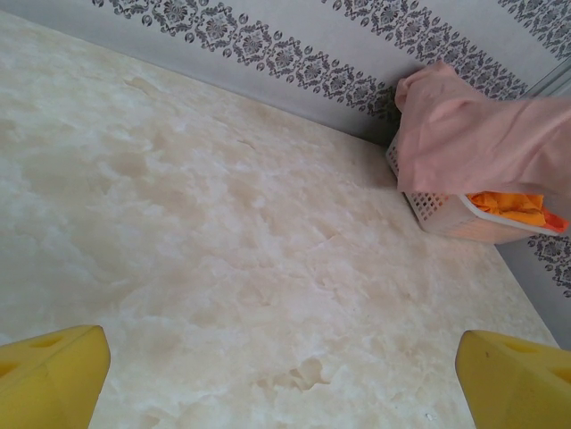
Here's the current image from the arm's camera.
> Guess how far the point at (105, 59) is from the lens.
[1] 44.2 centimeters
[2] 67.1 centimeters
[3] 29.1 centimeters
[1]
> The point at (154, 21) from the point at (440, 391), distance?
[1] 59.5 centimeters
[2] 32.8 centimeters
[1]
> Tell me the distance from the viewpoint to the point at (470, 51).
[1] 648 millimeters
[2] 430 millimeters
[1]
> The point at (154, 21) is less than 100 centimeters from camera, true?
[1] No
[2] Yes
[2]
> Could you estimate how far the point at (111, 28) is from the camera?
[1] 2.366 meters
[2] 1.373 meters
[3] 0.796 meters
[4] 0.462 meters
[4]
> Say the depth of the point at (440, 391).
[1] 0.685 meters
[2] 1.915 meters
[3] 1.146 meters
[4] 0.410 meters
[4]
